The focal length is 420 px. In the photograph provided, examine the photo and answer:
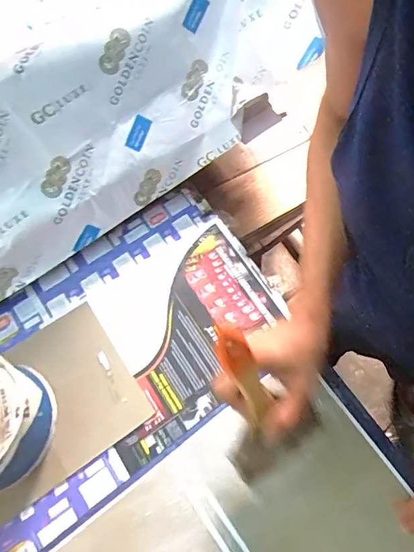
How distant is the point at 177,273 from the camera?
70.4 cm

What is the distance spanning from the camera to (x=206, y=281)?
69.8 centimetres

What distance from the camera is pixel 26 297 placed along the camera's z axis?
0.707 m

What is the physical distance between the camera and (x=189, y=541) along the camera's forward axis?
0.500m

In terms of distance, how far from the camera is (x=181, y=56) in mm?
624

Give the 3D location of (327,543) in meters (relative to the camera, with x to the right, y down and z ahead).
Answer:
(0.136, 0.298, 0.471)

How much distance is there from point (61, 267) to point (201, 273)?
218 millimetres

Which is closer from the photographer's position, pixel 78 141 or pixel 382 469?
pixel 382 469

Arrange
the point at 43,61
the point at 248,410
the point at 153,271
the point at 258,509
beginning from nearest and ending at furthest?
1. the point at 248,410
2. the point at 258,509
3. the point at 43,61
4. the point at 153,271

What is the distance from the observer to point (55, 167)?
62.1 centimetres

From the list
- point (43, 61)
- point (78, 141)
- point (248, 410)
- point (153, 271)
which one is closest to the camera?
point (248, 410)

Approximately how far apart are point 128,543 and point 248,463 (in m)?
0.206

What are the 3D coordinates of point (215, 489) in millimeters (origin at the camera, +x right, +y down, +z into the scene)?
(13, 247, 506)

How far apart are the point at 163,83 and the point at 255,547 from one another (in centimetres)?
61.8

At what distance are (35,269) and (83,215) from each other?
0.365 ft

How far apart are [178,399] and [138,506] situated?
0.517 feet

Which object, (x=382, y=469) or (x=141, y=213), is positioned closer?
(x=382, y=469)

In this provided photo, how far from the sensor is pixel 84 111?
609mm

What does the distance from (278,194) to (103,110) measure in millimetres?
416

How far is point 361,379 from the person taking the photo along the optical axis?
1360 mm

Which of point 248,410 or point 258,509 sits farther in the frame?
point 258,509

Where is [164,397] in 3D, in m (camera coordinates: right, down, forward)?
(-0.058, 0.177, 0.647)

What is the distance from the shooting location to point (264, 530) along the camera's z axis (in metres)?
0.476
